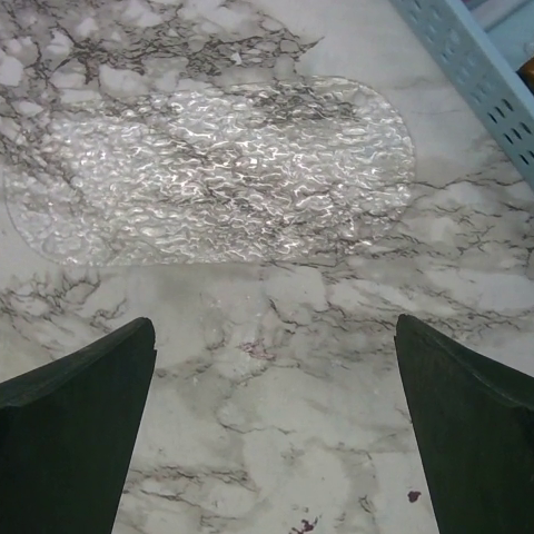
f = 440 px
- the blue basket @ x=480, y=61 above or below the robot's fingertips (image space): above
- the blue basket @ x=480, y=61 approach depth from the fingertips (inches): 5.0
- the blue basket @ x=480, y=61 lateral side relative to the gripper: right
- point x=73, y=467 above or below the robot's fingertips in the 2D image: below
